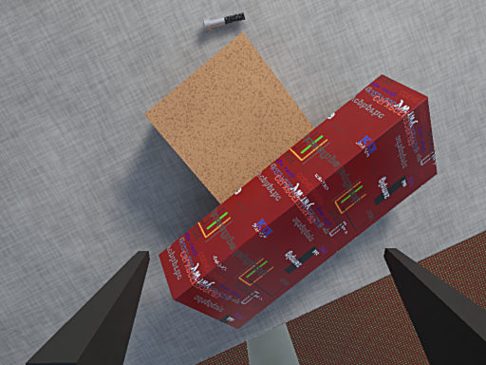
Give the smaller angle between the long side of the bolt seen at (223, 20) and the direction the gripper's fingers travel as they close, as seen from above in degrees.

14

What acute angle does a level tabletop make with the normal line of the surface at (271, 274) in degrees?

56

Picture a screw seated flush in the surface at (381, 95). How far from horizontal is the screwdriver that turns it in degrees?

34

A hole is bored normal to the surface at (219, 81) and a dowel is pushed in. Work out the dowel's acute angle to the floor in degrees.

90

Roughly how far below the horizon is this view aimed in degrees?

79

